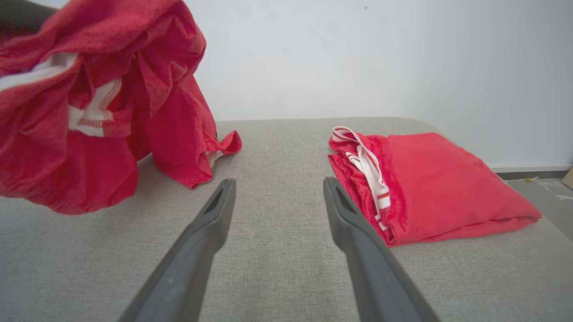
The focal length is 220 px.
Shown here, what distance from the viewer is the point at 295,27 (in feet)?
1.706

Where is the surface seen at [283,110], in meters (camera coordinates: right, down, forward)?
(-0.008, -0.196, 0.635)

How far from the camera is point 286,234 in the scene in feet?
0.726

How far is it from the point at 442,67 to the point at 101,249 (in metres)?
0.801

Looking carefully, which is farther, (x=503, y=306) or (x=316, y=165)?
(x=316, y=165)

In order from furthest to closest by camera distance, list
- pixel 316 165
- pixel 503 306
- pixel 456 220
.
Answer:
pixel 316 165 → pixel 456 220 → pixel 503 306

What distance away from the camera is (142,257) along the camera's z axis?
203mm

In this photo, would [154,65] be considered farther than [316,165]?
No

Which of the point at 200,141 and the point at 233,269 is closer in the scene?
the point at 233,269

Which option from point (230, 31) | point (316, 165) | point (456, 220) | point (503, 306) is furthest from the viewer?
point (230, 31)

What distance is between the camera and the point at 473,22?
51.8 cm

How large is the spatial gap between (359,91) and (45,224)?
0.677m

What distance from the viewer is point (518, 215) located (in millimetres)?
224

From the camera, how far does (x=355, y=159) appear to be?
279 millimetres

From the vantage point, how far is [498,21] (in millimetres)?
515

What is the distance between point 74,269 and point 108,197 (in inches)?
3.12

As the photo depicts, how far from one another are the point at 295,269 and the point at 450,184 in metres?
0.198

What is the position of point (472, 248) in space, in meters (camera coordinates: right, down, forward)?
(0.184, 0.071, 0.209)

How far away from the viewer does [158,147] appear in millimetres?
248

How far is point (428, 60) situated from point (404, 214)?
565 mm

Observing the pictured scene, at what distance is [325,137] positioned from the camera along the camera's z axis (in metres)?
0.381

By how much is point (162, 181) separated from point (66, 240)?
11.1 centimetres

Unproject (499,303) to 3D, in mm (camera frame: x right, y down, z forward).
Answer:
(179, 107, 172)
